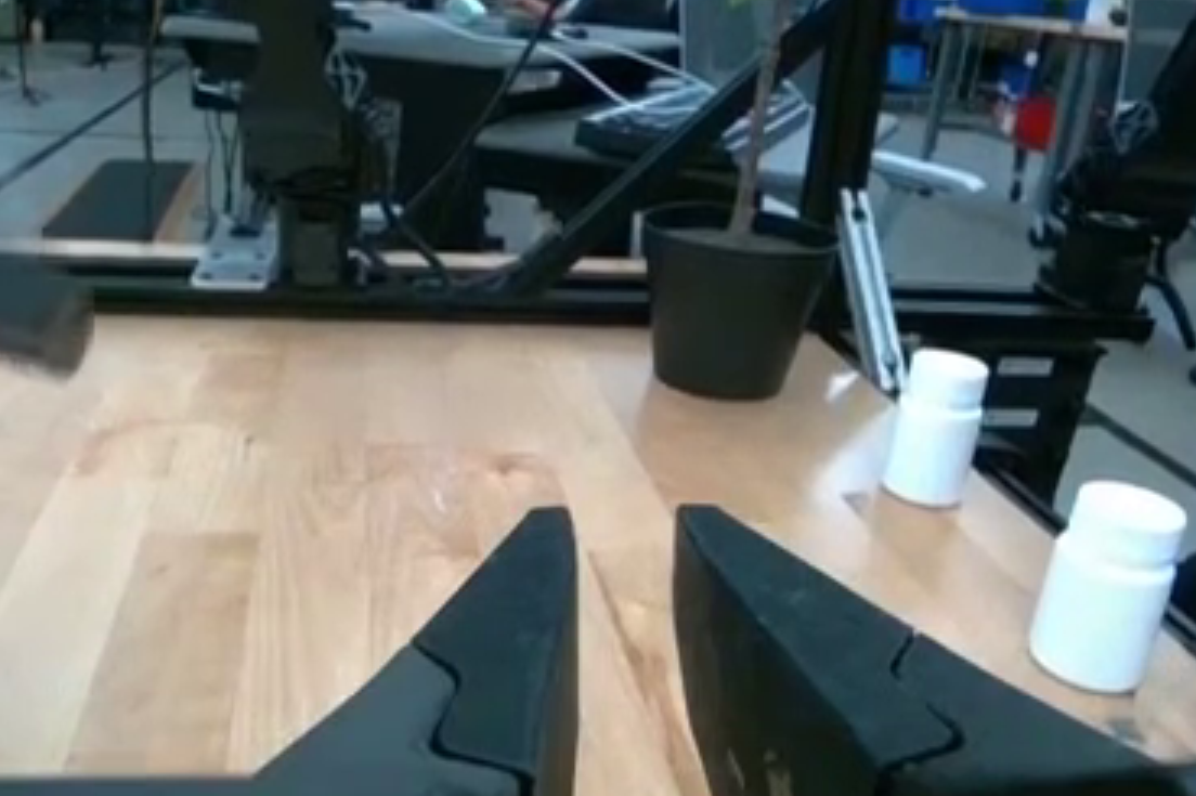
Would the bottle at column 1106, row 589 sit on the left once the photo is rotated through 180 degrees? yes
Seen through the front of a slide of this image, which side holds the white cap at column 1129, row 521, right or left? right
